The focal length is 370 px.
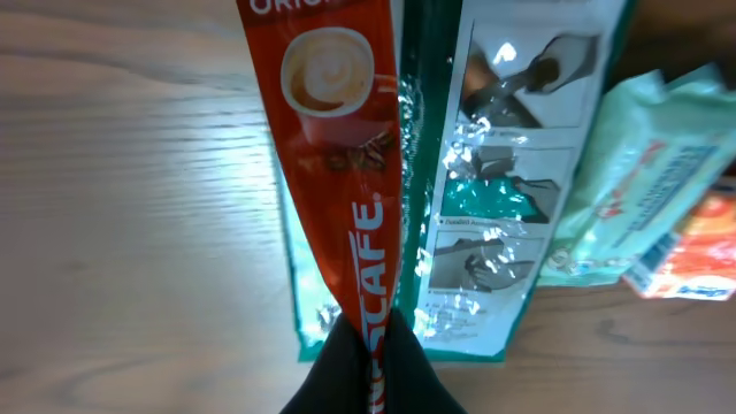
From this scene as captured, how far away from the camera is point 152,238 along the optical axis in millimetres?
196

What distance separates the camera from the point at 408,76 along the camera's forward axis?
14.2 centimetres

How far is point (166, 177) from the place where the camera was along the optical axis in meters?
0.176

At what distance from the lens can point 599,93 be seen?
0.471 feet

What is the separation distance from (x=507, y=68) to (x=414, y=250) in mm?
95

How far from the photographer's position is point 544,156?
157mm

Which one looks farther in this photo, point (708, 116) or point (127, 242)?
point (127, 242)

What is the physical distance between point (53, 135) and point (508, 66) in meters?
0.190

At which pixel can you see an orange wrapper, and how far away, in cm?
[690,265], 20.1 cm

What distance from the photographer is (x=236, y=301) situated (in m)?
0.228

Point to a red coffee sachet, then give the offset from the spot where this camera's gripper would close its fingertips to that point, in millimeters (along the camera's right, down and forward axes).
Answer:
(346, 173), offset (-3, -41, -20)

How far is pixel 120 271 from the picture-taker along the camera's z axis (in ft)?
0.679

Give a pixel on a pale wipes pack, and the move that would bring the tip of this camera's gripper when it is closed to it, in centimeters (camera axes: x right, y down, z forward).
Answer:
(650, 196), offset (12.9, -3.9, 7.2)

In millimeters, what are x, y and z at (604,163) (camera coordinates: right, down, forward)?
(102, -18, 158)

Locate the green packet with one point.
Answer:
[506, 173]

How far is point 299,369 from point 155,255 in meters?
0.137

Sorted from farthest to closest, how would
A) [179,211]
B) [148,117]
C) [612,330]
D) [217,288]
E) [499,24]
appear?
[612,330] → [217,288] → [179,211] → [148,117] → [499,24]

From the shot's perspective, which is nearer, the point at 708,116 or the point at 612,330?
the point at 708,116

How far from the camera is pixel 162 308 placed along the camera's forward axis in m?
0.226

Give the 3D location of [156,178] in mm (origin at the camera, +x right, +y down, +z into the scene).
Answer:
(-98, -13, 175)

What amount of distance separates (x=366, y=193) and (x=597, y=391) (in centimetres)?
37.9
